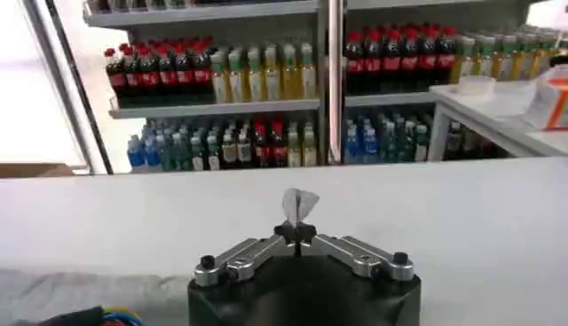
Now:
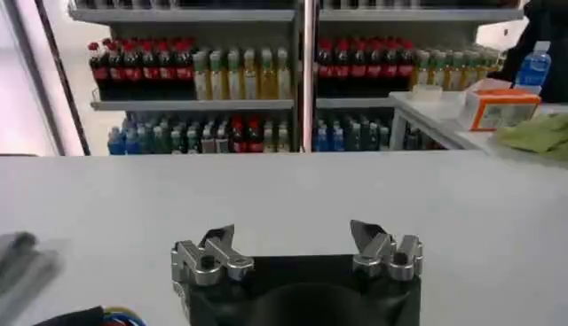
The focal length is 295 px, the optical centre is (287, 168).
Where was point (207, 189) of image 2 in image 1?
[222, 220]
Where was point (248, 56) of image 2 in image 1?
[269, 53]
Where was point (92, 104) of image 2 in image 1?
[110, 112]
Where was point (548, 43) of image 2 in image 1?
out of view
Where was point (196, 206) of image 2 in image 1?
[208, 247]
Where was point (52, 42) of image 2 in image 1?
[68, 51]
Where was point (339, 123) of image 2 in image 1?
[370, 122]
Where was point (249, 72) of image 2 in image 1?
[271, 71]
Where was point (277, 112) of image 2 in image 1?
[302, 113]
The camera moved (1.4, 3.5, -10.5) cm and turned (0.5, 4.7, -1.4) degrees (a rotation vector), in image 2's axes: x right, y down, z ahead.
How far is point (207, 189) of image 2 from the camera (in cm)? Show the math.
In image 1: (222, 220)
Lens distortion: small
Corrected for the turn = (222, 220) rotated by (-0.5, -4.7, 1.4) degrees = (195, 222)
Parallax in y = 222 - 189 = 33 px
Pixels from centre = 222 - 168 = 54 px
Depth = (focal length · move down - pixels from centre · move ahead) / parallax = (295 · 3.5 - 54 · (-10.5)) / 33 = (1032.5 - (-567)) / 33 = 1599.5 / 33 = 48.5 cm
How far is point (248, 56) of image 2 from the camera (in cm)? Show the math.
In image 1: (269, 53)
Lens distortion: small
Corrected for the turn = (269, 53) rotated by (-0.5, -4.7, 1.4) degrees = (247, 54)
Parallax in y = 54 - 56 = -2 px, too small to triangulate
Estimated depth ≈ 125.3 cm
